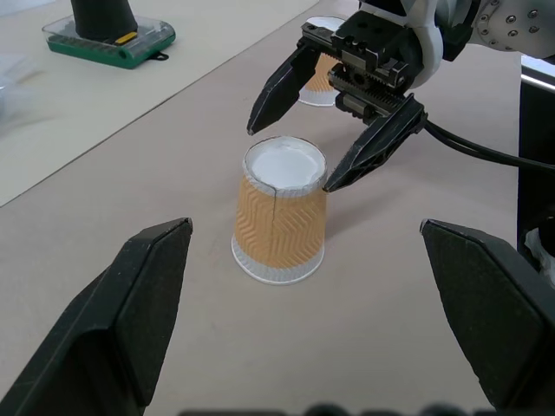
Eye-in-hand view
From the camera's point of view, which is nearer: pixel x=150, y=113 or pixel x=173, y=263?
pixel x=173, y=263
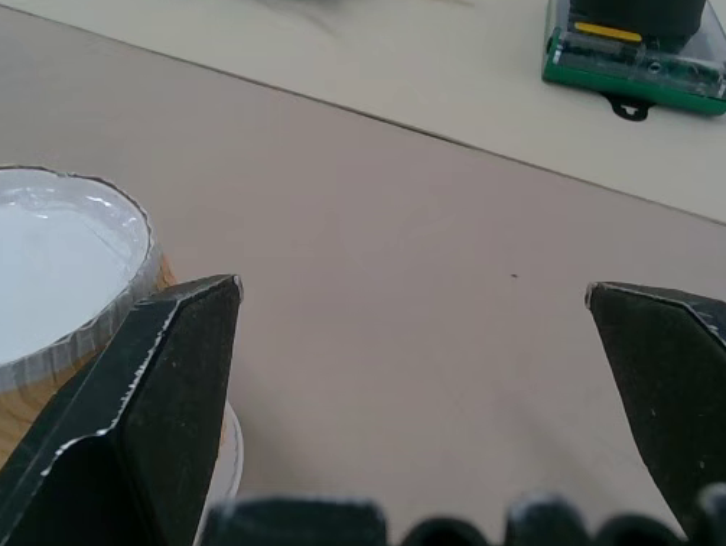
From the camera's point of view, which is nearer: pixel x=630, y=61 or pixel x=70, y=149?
pixel x=70, y=149
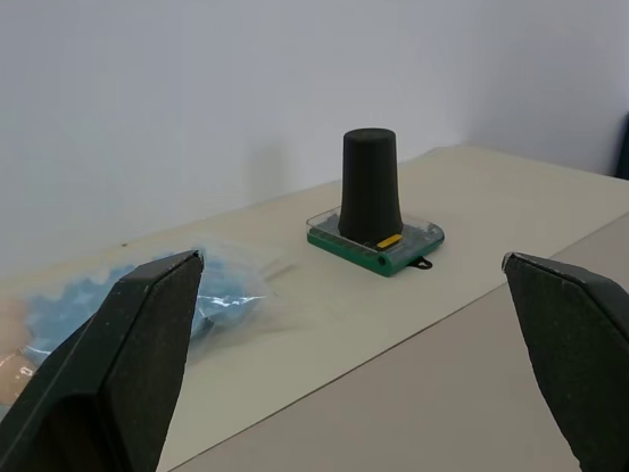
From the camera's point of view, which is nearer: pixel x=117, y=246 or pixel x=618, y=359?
pixel x=618, y=359
